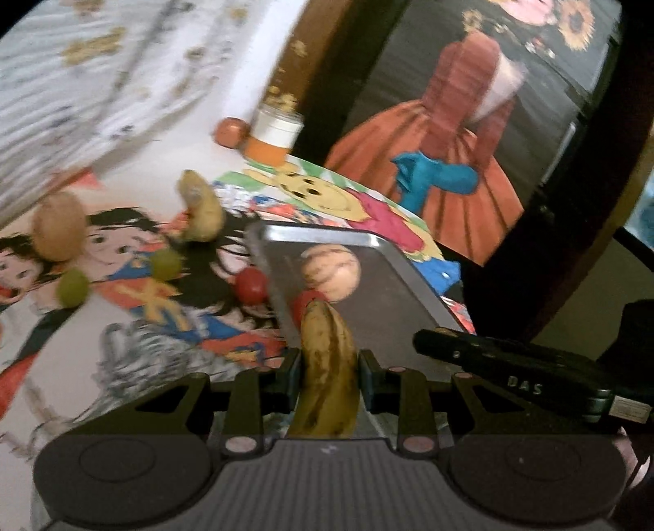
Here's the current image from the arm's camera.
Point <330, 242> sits 14.3 inches from the camera.
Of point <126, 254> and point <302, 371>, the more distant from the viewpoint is point <126, 254>.
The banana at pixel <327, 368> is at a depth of 5.1 inches.
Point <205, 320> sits 7.9 inches from the camera.
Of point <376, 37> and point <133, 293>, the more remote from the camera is point <376, 37>.
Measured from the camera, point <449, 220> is 33.1 inches away.
